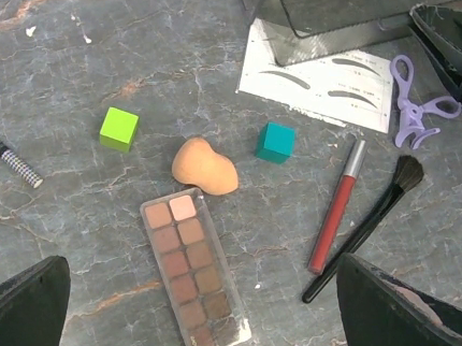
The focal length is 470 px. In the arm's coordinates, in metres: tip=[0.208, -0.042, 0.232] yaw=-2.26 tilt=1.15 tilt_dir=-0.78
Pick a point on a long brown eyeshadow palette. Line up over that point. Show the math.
Long brown eyeshadow palette: at (204, 297)
Where the gripper would land: (147, 302)
Offset right in the picture ≈ 0.044 m
Offset up in the picture ≈ 0.004 m
Picture right, in the arm's axes = (cos(yaw), sin(yaw)) = (cos(-2.26), sin(-2.26)) = (-0.636, -0.772)
Picture up, in the arm's axes = (-sin(yaw), cos(yaw)) = (0.772, -0.636)
Move = offset right × picture right + offset up × picture up = 0.044 × (-0.636, -0.772) + 0.004 × (0.772, -0.636) = (-0.025, -0.037) m
New position = tip + move = (0.208, -0.042) + (-0.025, -0.037) = (0.183, -0.079) m
Length of the move = √((-0.025)² + (-0.037)²) = 0.045 m
Lined up already (within 0.02 m)? 0.045 ≥ 0.02, so no
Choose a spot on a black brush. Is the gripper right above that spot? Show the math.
Black brush: at (409, 172)
Where the gripper would land: (147, 302)
Offset right in the picture ≈ 0.239 m
Offset up in the picture ≈ 0.118 m
Picture right, in the arm's axes = (cos(yaw), sin(yaw)) = (cos(-2.26), sin(-2.26)) = (-0.636, -0.772)
Picture up, in the arm's axes = (-sin(yaw), cos(yaw)) = (0.772, -0.636)
Move = offset right × picture right + offset up × picture up = 0.239 × (-0.636, -0.772) + 0.118 × (0.772, -0.636) = (-0.061, -0.260) m
New position = tip + move = (0.208, -0.042) + (-0.061, -0.260) = (0.147, -0.302) m
Length of the move = √((-0.061)² + (-0.260)²) = 0.267 m
Lined up (within 0.02 m)? 0.267 ≥ 0.02, so no
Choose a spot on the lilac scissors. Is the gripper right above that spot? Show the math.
Lilac scissors: at (413, 111)
Where the gripper would land: (147, 302)
Offset right in the picture ≈ 0.247 m
Offset up in the picture ≈ 0.178 m
Picture right, in the arm's axes = (cos(yaw), sin(yaw)) = (cos(-2.26), sin(-2.26)) = (-0.636, -0.772)
Picture up, in the arm's axes = (-sin(yaw), cos(yaw)) = (0.772, -0.636)
Move = offset right × picture right + offset up × picture up = 0.247 × (-0.636, -0.772) + 0.178 × (0.772, -0.636) = (-0.020, -0.304) m
New position = tip + move = (0.208, -0.042) + (-0.020, -0.304) = (0.188, -0.346) m
Length of the move = √((-0.020)² + (-0.304)²) = 0.305 m
Lined up (within 0.02 m)? 0.305 ≥ 0.02, so no
